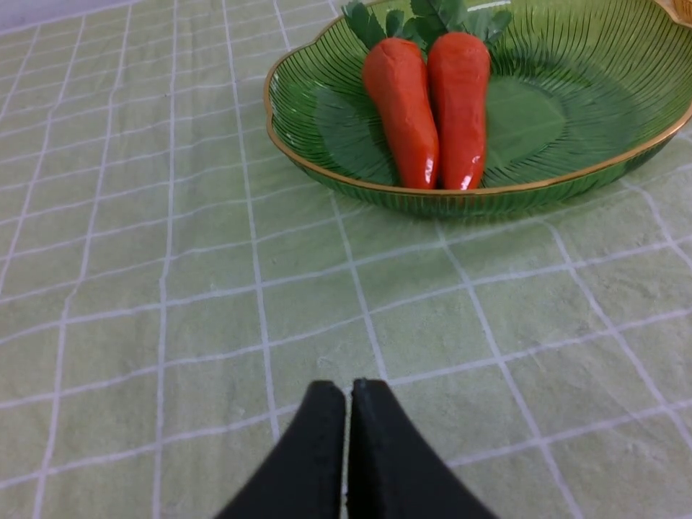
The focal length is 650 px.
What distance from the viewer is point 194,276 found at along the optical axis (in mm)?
333

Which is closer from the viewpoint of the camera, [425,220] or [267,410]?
[267,410]

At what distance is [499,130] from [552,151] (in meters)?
0.04

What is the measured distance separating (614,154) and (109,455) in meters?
0.29

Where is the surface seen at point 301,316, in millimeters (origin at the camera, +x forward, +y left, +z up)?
(301, 21, -27)

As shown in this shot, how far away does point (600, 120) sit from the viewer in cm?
37.6

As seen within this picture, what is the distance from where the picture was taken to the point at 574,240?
12.11 inches

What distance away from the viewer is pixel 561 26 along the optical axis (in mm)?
432

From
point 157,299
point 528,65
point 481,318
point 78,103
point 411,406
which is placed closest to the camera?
point 411,406

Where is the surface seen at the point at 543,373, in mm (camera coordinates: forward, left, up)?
(257, -77, -45)

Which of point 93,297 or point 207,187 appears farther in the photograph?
point 207,187

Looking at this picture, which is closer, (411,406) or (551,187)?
(411,406)

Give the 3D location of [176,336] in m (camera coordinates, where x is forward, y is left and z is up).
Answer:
(0.303, 0.079, -0.036)

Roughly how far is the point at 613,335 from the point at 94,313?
0.24 meters

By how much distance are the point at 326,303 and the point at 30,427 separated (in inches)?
5.45

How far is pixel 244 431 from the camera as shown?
258 millimetres

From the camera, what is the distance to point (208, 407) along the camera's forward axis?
270mm

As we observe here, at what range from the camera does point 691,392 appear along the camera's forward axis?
9.51 inches

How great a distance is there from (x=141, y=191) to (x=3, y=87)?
0.840ft

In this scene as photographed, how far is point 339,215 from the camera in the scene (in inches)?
13.91

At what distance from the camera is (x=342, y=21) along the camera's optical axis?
1.471 ft

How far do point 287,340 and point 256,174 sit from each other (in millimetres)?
142

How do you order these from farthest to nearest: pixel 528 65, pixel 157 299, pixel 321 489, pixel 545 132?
1. pixel 528 65
2. pixel 545 132
3. pixel 157 299
4. pixel 321 489
